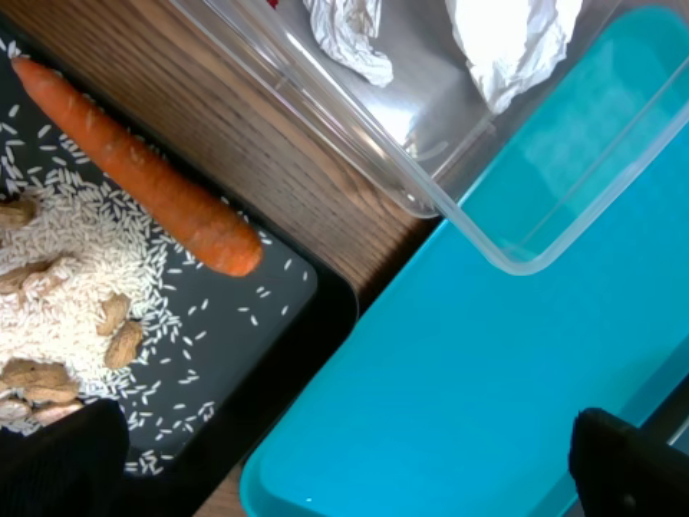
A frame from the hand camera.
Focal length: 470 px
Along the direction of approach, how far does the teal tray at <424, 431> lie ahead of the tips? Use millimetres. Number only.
181

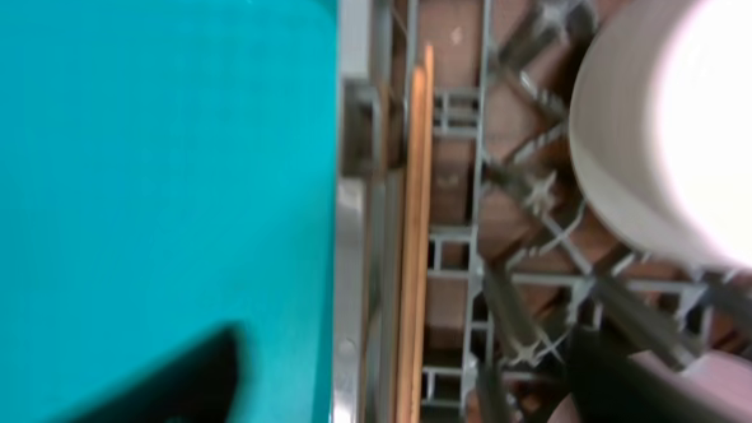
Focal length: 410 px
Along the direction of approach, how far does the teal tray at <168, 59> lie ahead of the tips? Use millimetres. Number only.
162

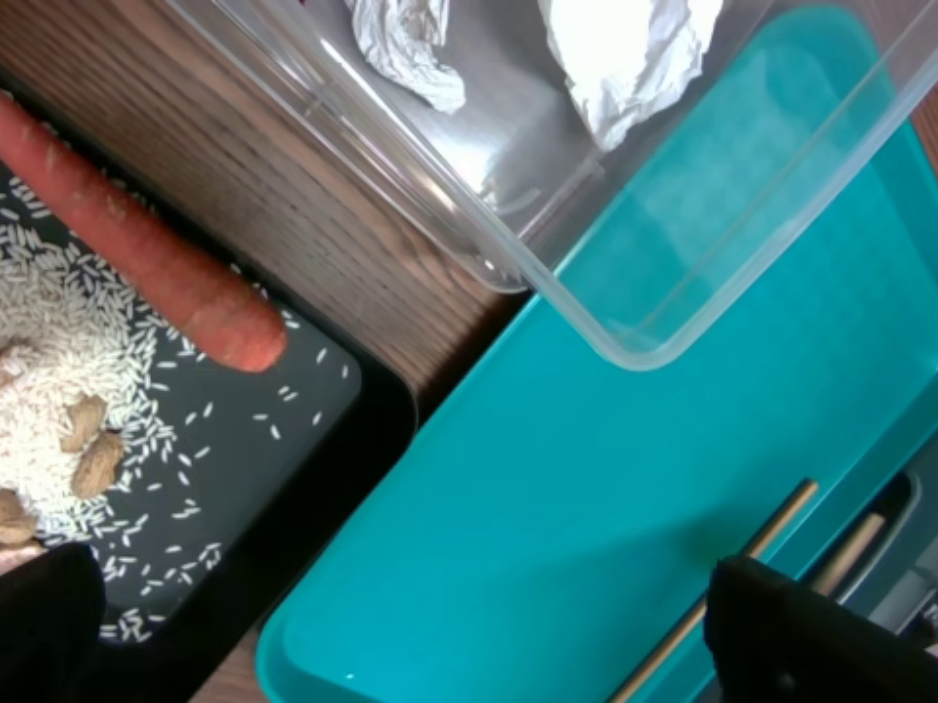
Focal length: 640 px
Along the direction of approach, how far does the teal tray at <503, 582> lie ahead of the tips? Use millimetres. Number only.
181

